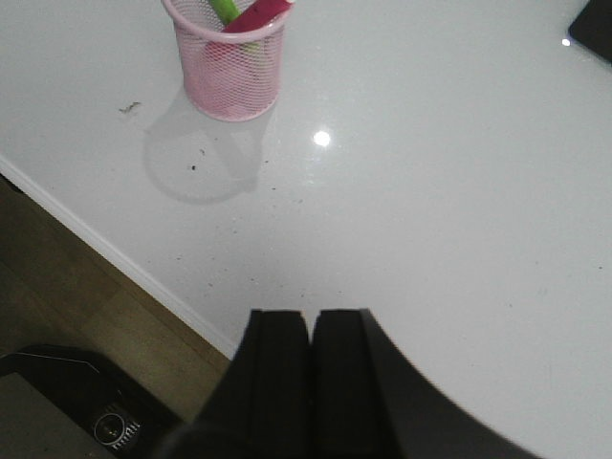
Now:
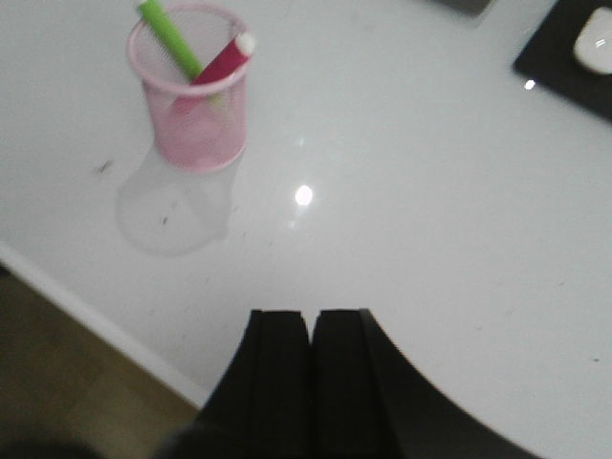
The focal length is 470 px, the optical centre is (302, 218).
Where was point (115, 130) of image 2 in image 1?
[145, 67]
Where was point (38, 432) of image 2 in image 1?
[58, 339]
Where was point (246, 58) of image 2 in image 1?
[286, 7]
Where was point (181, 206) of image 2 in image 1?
[209, 154]
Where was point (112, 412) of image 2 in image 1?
[127, 326]
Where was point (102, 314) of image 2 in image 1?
[131, 257]
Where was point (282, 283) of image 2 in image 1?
[306, 241]
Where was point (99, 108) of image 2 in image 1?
[129, 41]
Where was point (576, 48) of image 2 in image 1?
out of view
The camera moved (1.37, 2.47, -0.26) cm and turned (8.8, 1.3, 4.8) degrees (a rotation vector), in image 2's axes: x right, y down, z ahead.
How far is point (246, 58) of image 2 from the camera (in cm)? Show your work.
In image 1: (286, 7)
Lens distortion: small
Without the rotation = (286, 7) rotated by (-8.8, -1.3, -4.8) degrees = (263, 91)
Shift in y = 91 - 58 = 33 px
Pixels from centre = 91 - 218 = -127 px
Depth = (focal length · move down - pixels from centre · move ahead) / shift = (470 · 2.47 - (-127) · (-0.26)) / 33 = (1160.9 - 33.02) / 33 = 1127.88 / 33 = 34.2 cm
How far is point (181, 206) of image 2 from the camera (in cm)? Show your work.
In image 1: (209, 154)
Lens distortion: small
Without the rotation = (209, 154) rotated by (-8.8, -1.3, -4.8) degrees = (197, 235)
Shift in y = 235 - 206 = 29 px
Pixels from centre = 235 - 218 = 17 px
Depth = (focal length · move down - pixels from centre · move ahead) / shift = (470 · 2.47 - 17 · (-0.26)) / 29 = (1160.9 - (-4.42)) / 29 = 1165.32 / 29 = 40.2 cm
